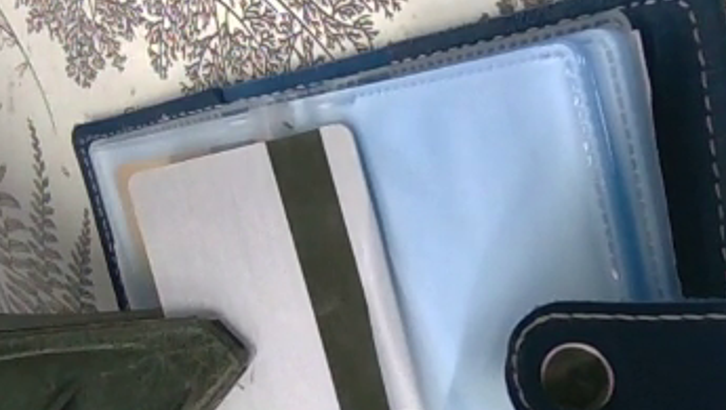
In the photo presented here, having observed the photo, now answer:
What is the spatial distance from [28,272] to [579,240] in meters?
0.183

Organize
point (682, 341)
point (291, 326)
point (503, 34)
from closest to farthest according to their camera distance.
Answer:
point (682, 341)
point (503, 34)
point (291, 326)

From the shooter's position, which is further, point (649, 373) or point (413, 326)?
point (413, 326)

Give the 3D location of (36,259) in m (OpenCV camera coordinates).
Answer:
(-0.088, 0.016, 0.260)

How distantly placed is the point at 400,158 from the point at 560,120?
31mm

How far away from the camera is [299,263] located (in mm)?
170

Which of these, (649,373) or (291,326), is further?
(291,326)

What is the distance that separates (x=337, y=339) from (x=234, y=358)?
2.6 centimetres

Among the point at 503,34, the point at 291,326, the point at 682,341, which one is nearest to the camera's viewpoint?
the point at 682,341

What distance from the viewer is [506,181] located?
0.446 ft

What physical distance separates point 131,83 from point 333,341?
0.080 meters

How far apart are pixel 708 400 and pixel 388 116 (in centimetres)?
6.7

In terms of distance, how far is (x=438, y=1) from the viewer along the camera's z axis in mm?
152

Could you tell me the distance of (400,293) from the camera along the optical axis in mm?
157

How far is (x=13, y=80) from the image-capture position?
246mm

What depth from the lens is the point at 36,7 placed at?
0.231m

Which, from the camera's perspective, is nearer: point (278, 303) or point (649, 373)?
point (649, 373)

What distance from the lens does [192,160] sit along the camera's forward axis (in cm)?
18.3

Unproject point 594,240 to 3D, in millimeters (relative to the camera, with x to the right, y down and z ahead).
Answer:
(33, 5, 127)

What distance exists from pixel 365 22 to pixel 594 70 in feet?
0.171

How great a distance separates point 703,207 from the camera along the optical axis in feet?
0.393

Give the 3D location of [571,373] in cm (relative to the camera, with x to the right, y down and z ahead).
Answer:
(2.8, 2.3, 11.9)

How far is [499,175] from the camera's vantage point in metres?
0.136
